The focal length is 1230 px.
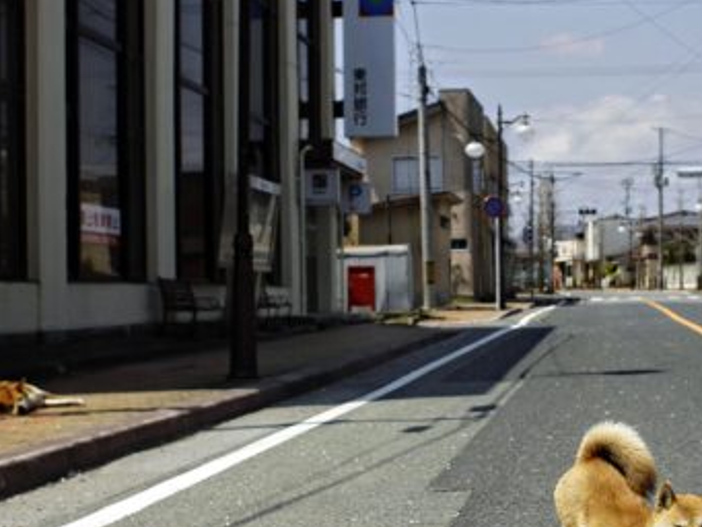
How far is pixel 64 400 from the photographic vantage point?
1186 centimetres

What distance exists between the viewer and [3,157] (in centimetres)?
1663

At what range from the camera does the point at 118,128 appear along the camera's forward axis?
824 inches

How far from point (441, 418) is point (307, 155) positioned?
71.9 ft

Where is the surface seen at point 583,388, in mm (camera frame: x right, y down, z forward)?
(2645, 1416, 13902)

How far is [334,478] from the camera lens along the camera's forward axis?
8217 mm

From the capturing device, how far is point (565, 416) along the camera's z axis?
36.6ft

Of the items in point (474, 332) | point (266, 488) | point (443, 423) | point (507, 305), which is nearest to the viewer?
point (266, 488)

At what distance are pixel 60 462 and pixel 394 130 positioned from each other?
26374 millimetres

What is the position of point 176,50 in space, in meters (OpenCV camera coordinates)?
(-3.26, -3.98, 23.37)

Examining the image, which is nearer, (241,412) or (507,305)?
(241,412)

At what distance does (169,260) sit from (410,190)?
124ft

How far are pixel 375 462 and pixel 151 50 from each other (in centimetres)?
1431

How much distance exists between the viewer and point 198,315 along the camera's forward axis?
77.0 ft

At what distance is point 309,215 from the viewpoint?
34748 mm

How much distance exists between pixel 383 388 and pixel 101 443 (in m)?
6.20

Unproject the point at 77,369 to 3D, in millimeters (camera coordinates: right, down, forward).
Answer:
(-3438, 1337, 15731)

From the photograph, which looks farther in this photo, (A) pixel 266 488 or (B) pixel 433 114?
(B) pixel 433 114

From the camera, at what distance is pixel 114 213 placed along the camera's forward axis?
20.6 m

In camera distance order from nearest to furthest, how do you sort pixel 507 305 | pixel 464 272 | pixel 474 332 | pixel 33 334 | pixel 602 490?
pixel 602 490 < pixel 33 334 < pixel 474 332 < pixel 507 305 < pixel 464 272

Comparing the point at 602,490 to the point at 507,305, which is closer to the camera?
the point at 602,490

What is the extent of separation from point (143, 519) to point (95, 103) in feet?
45.7

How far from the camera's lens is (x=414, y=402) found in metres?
13.1
